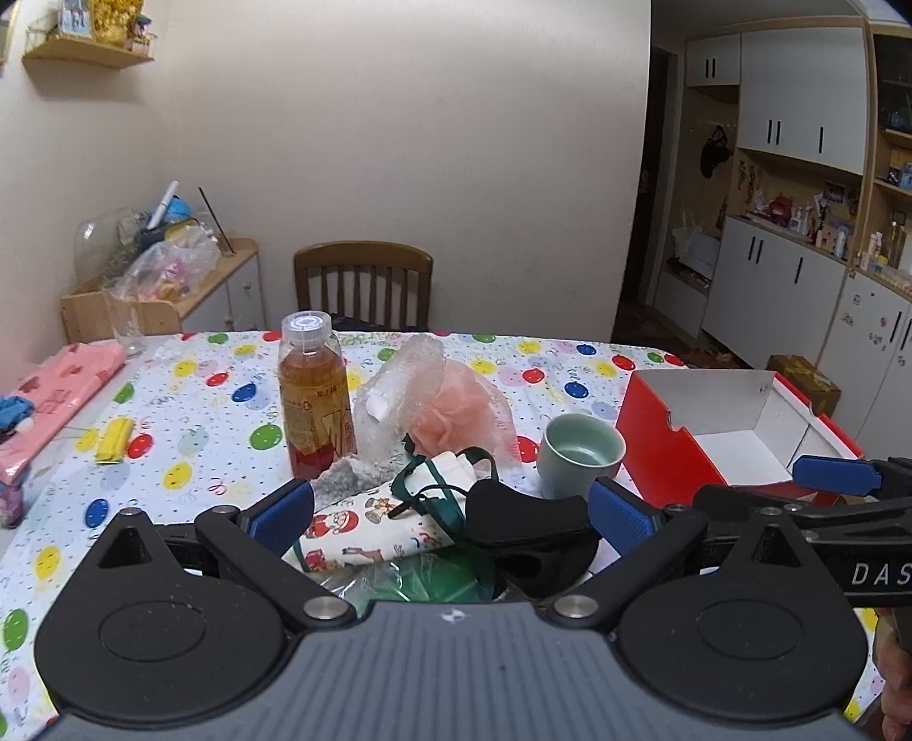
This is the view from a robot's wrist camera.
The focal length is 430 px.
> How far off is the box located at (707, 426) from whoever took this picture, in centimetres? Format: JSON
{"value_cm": 51.7}
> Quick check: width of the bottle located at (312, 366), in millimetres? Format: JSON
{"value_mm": 60}
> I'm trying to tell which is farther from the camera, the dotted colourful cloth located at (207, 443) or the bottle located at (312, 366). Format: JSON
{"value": "dotted colourful cloth"}
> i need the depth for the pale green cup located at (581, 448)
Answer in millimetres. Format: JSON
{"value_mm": 444}
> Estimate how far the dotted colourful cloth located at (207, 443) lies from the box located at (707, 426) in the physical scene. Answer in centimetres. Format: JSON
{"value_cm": 65.6}
